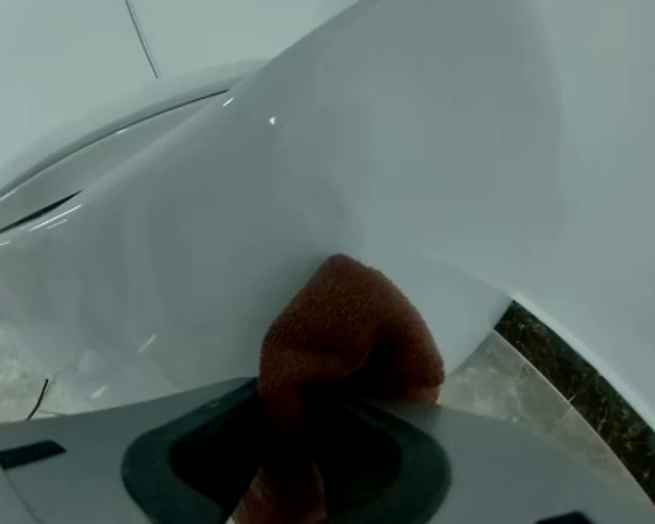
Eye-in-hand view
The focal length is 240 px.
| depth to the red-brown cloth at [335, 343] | 89 millimeters. |
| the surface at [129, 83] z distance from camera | 532 millimeters. |
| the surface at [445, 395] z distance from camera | 387 millimeters. |
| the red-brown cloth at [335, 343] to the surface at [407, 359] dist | 27 millimeters. |
